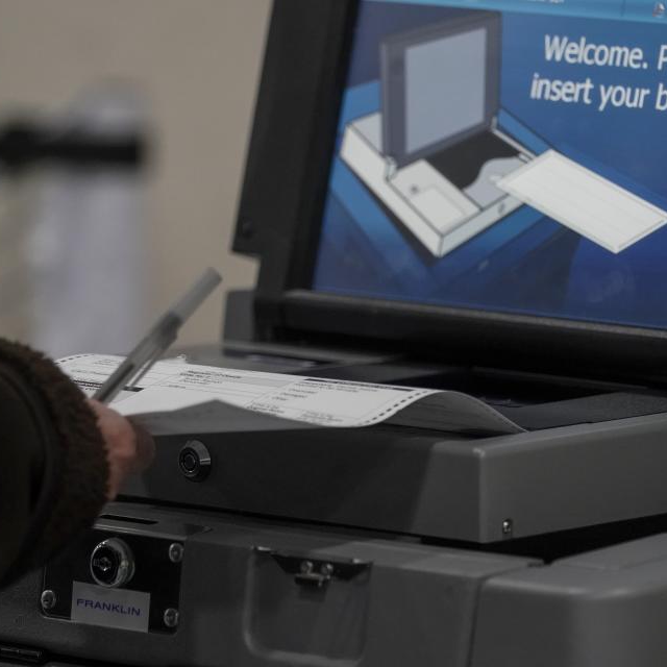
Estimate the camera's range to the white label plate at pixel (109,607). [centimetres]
Roughly 156.0 cm.
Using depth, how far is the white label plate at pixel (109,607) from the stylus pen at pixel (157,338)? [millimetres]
Roughly 190 mm.
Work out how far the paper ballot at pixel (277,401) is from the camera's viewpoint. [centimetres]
Roughly 151.7 cm.
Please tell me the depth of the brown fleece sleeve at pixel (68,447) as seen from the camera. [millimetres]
Roughly 1408 mm.
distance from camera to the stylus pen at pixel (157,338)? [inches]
Roughly 59.8 in.
